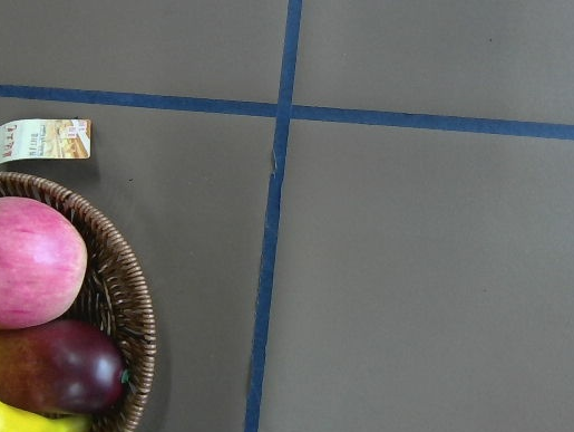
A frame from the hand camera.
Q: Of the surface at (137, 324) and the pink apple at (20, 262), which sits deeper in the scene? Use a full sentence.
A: Out of the surface at (137, 324) and the pink apple at (20, 262), the one further from the camera is the surface at (137, 324).
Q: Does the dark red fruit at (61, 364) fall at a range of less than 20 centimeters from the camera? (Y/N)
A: N
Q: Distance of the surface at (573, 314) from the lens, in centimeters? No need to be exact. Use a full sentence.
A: The estimated depth of the surface at (573, 314) from the camera is 36 centimeters.
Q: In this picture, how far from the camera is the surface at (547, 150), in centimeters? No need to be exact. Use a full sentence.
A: Looking through the camera, the surface at (547, 150) is about 36 centimeters away.
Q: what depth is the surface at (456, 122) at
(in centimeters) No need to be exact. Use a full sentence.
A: In this image, the depth of the surface at (456, 122) is roughly 36 centimeters.
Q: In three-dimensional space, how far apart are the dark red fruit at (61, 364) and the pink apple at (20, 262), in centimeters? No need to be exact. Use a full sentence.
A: The distance separating the dark red fruit at (61, 364) and the pink apple at (20, 262) is roughly 7 centimeters.
